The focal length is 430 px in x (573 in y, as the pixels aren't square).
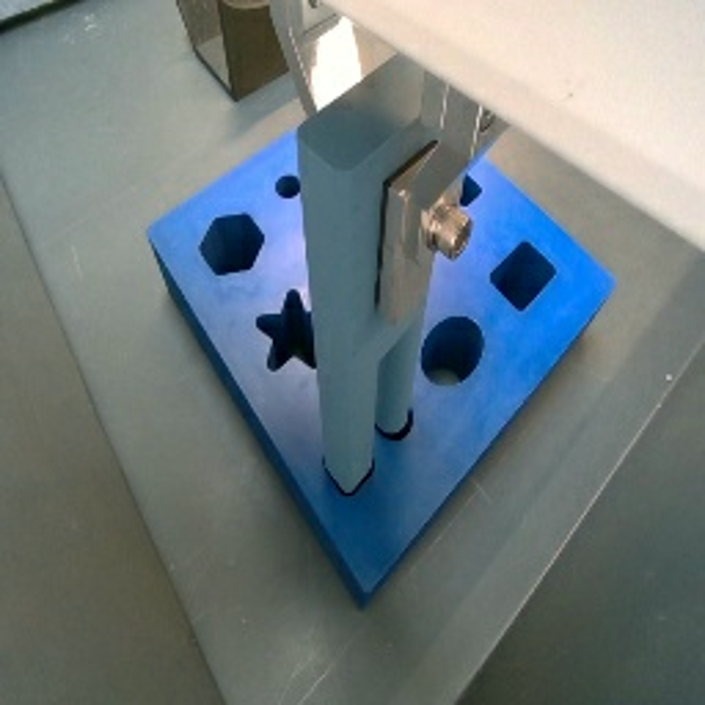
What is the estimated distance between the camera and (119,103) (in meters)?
0.425

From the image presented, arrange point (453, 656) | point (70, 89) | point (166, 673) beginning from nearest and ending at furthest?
point (166, 673) → point (453, 656) → point (70, 89)

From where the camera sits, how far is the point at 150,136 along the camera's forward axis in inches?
16.01

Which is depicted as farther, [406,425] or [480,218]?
[480,218]

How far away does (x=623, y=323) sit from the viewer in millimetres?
336

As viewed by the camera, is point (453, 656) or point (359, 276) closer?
point (359, 276)

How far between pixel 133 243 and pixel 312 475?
0.761 feet

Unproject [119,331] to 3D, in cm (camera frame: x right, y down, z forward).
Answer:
(-16.7, -1.3, 32.0)

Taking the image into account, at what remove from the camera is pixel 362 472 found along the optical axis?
221mm

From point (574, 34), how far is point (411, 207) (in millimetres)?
58

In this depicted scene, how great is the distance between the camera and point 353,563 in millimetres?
213

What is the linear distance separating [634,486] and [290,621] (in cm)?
21.5

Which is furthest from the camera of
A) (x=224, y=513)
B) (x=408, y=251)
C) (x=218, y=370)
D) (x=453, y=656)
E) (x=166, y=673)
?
(x=218, y=370)

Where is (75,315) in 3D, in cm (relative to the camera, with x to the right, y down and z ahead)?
(-20.4, -2.3, 32.5)

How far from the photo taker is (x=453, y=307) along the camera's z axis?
0.276 m

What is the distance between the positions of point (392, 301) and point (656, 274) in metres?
0.331

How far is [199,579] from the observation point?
254 millimetres

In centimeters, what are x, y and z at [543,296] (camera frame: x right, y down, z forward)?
(13.1, -2.9, 28.2)

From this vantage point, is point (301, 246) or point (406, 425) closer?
point (406, 425)

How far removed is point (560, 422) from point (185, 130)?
378 millimetres

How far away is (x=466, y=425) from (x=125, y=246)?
0.948 ft

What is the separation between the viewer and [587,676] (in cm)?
18.3

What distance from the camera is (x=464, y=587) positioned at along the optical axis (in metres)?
0.256
